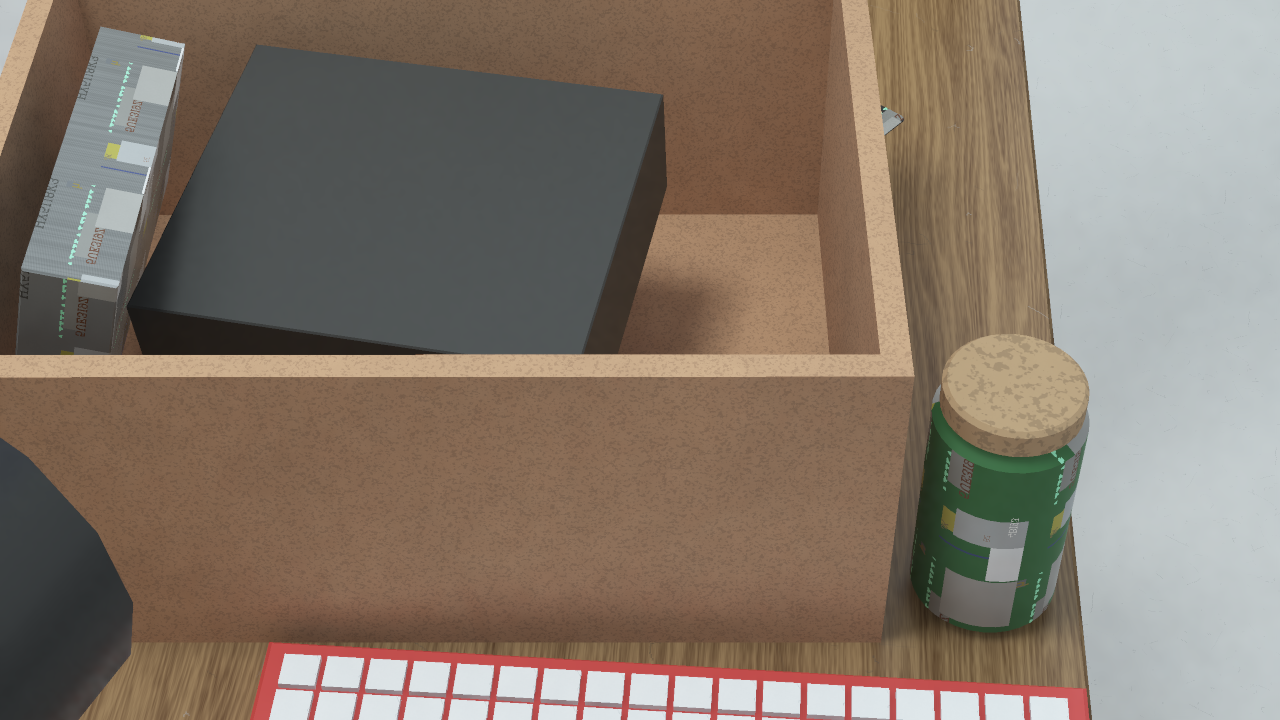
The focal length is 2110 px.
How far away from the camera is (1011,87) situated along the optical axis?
48.37 inches

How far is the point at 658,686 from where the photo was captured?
0.91 m

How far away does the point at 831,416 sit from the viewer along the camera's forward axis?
0.84 meters

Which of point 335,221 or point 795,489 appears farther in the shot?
point 335,221

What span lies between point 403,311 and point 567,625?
158 millimetres

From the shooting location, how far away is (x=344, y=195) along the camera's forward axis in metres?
0.95

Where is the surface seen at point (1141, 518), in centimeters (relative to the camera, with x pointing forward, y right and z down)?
(211.6, 50.4, 15.9)

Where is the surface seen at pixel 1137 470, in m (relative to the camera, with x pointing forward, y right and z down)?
(2.161, 0.510, 0.113)

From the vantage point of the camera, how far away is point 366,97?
99.4 centimetres

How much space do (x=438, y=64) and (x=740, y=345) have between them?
0.21 m

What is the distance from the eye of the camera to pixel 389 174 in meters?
0.96

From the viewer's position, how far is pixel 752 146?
111.2 cm

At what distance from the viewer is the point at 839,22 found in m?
1.01

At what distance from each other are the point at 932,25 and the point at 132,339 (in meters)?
0.51

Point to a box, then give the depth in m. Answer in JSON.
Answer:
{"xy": [407, 215], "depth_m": 0.943}

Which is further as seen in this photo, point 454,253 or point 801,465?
point 454,253

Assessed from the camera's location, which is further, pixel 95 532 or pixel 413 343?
pixel 413 343
